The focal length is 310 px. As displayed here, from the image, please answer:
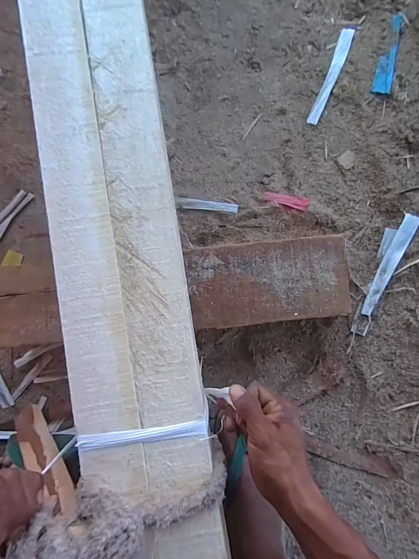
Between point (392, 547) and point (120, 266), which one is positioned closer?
point (120, 266)

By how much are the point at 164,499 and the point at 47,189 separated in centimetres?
32.1

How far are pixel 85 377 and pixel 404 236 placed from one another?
0.52 metres

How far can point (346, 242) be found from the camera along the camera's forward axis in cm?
52.9

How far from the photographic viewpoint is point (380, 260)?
0.52 metres

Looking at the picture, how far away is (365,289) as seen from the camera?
0.52 metres

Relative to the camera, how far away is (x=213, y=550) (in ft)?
0.98

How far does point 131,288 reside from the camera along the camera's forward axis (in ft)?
1.02

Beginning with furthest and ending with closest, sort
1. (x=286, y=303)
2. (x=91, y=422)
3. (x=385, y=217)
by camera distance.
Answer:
(x=385, y=217)
(x=286, y=303)
(x=91, y=422)

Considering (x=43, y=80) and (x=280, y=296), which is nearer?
(x=43, y=80)

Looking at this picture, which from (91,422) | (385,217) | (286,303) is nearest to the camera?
(91,422)

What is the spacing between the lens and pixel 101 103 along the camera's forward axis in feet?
1.06

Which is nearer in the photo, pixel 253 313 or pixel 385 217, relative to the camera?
pixel 253 313

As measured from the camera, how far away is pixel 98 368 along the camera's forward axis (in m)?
0.31

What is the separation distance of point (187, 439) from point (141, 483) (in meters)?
0.06

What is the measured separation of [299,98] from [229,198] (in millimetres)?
215

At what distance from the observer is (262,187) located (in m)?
0.55

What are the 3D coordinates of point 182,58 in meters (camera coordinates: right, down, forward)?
(-0.051, -0.409, 0.581)

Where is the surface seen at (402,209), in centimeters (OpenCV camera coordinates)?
(32.1, -11.7, 52.1)

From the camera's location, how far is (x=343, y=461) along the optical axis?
532 mm

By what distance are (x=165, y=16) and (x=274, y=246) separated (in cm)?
48.1

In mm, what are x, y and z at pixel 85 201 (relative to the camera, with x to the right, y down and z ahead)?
(-124, -78, 315)

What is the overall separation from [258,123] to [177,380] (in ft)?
1.54
